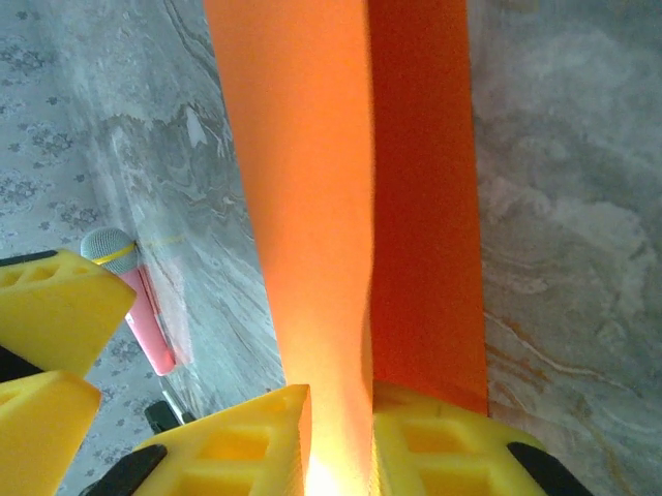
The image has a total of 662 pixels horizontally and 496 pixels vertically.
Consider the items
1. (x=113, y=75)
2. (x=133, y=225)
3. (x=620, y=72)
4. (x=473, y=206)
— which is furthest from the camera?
(x=133, y=225)

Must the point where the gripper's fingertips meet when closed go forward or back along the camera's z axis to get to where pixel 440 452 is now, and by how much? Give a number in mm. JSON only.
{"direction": "back", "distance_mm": 21}

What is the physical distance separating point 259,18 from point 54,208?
62.7 centimetres

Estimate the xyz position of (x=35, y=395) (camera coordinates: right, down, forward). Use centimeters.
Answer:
(-7.2, 3.6, 9.7)

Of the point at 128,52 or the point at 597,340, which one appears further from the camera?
the point at 128,52

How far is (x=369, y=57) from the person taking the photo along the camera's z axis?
82 millimetres

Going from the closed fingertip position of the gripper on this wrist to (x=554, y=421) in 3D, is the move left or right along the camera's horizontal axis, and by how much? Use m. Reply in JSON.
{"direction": "right", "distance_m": 0.041}

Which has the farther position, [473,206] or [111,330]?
[111,330]

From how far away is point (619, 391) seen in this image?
6.4 cm

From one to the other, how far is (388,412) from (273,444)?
22mm

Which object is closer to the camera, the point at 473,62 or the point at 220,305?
the point at 473,62

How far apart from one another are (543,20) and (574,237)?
0.032m

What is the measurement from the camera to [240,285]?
0.643 ft

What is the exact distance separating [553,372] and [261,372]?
0.167 m

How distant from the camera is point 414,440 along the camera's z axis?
72 mm

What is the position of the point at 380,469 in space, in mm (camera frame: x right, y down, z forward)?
(7, 33, 61)

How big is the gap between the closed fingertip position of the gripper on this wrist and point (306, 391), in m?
0.011

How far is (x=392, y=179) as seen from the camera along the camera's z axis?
3.43 inches

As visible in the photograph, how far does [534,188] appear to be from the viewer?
6.5cm

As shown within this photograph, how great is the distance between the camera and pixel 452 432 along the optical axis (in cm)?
7.1

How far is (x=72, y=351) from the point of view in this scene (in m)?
0.155

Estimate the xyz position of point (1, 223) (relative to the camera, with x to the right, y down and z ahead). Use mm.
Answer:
(-467, -35, 564)

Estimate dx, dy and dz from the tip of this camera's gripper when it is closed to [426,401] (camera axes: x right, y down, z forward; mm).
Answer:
(17, -6, -15)

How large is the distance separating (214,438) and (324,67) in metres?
0.082

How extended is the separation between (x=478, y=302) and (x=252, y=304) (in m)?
0.129

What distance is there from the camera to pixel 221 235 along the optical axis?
195mm

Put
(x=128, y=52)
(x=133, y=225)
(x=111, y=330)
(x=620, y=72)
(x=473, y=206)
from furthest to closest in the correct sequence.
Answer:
(x=133, y=225) > (x=128, y=52) > (x=111, y=330) > (x=473, y=206) > (x=620, y=72)
